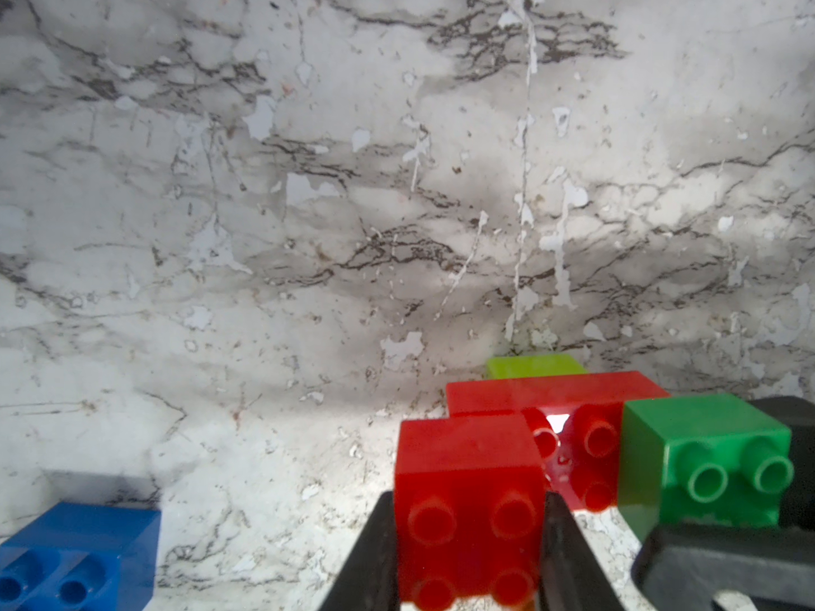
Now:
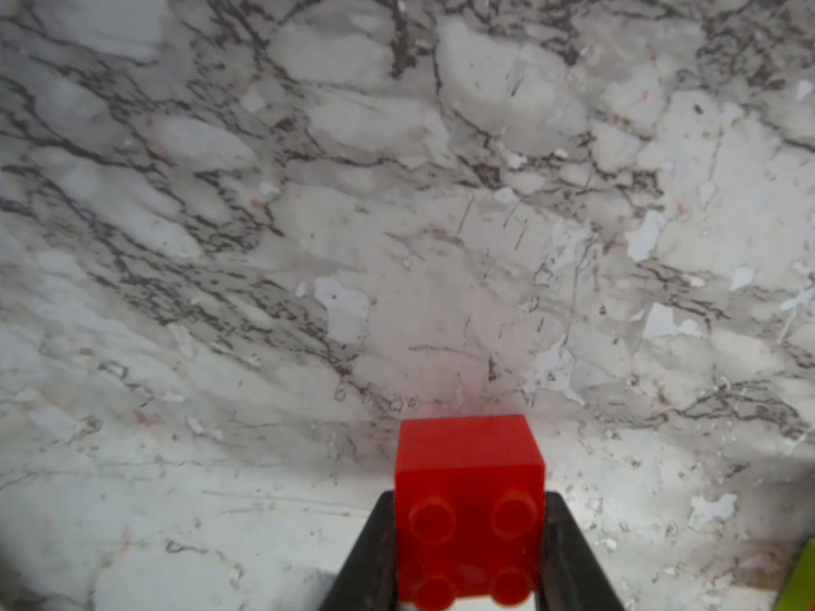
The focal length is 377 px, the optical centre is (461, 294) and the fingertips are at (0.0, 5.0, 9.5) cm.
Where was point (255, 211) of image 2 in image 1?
out of view
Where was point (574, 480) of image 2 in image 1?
[264, 343]
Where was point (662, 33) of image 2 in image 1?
out of view
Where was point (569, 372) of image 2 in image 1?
[229, 246]
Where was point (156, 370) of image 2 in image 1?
out of view
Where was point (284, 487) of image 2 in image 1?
out of view
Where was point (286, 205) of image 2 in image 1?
out of view
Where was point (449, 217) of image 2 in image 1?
[79, 129]
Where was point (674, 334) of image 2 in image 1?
[315, 197]
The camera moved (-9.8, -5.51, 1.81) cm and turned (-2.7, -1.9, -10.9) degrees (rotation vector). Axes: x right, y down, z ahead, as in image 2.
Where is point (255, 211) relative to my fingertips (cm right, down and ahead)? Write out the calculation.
In image 1: out of view, so can't triangulate
Depth ≈ 9.4 cm
Right of the camera ≈ -5.1 cm
Down from the camera ≈ -1.9 cm
Offset = (right, down, depth) - fingertips = (-5.1, -1.9, 9.4) - (0.0, 5.0, 9.5) = (-5.1, -6.9, -0.1) cm
Is that point where the fingertips would close? no
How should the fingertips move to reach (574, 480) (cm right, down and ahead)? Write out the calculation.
In image 1: (264, 343)
Lens distortion: small
Corrected for the turn = (264, 343) rotated by (2.7, 1.9, 10.9) degrees = (276, 288)
Shift in x = 276 - 574 = -298 px
Pixels from centre = 276 - 461 = -185 px
Depth = (focal length · move right - pixels from centre · move ahead) / shift = (377 · (-9.8) - (-185) · 1.81) / (-298) = (-3694.6 - (-334.85)) / (-298) = -3359.75 / (-298) = 11.3 cm
Right of the camera ≈ 3.4 cm
Down from the camera ≈ 5.2 cm
Offset = (right, down, depth) - fingertips = (3.4, 5.2, 11.3) - (0.0, 5.0, 9.5) = (3.4, 0.2, 1.8) cm
Is that point where the fingertips would close? maybe
